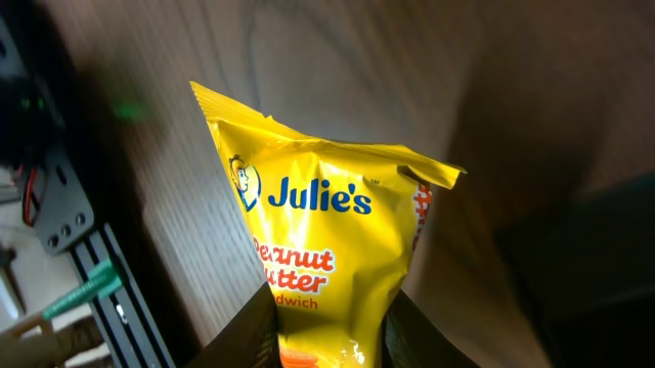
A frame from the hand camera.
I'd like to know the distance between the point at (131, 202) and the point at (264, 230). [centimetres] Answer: about 22.2 centimetres
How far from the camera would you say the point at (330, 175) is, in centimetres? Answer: about 7.2 centimetres
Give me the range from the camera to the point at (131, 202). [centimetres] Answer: about 25.3 centimetres
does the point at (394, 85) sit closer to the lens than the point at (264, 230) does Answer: nope
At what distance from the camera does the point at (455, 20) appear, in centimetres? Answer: about 15.9 centimetres
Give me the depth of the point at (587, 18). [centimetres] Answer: about 14.1 centimetres
